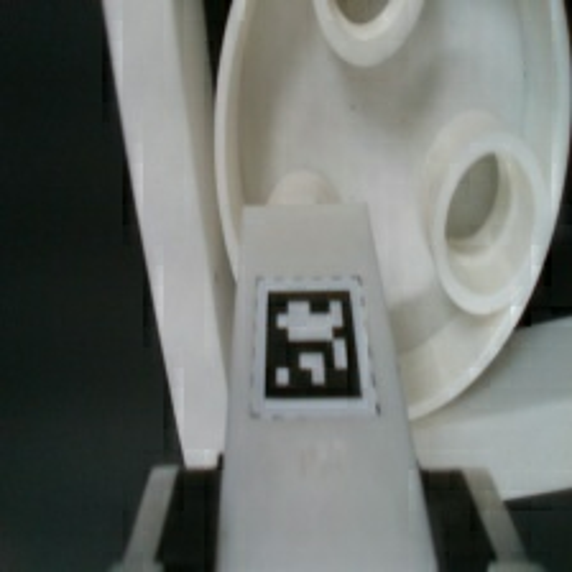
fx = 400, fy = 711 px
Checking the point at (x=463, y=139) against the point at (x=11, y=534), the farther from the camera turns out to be the point at (x=11, y=534).
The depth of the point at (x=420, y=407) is 5.3 inches.
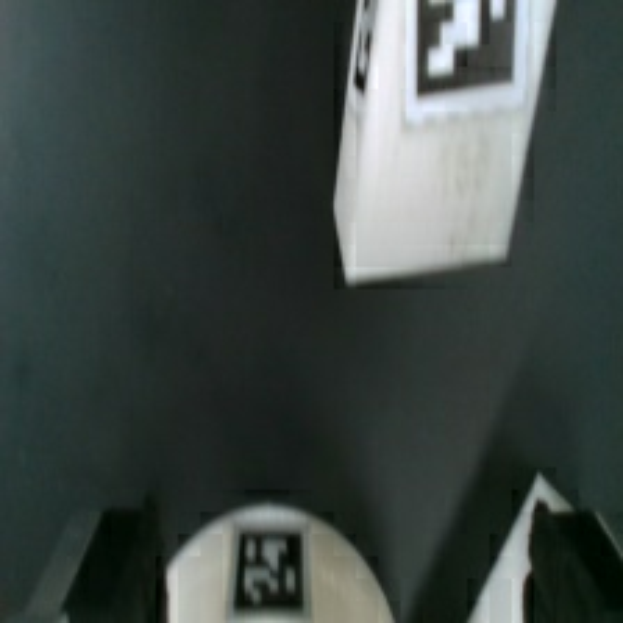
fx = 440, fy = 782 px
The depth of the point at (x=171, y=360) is 5.4 inches.
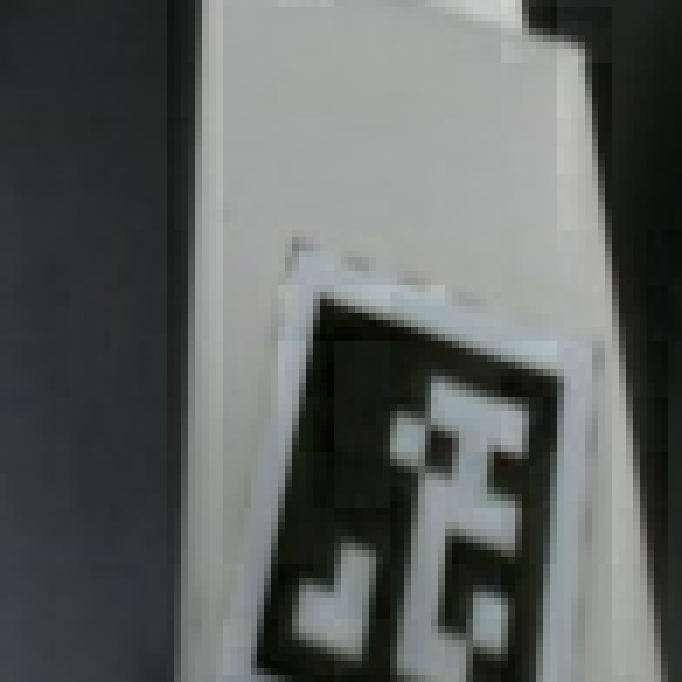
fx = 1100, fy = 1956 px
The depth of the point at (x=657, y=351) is 6.8 inches.
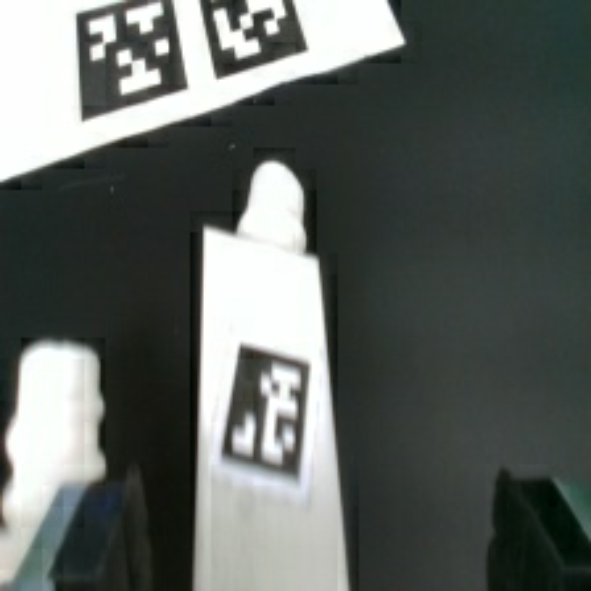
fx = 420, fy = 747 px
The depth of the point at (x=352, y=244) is 6.8 inches.
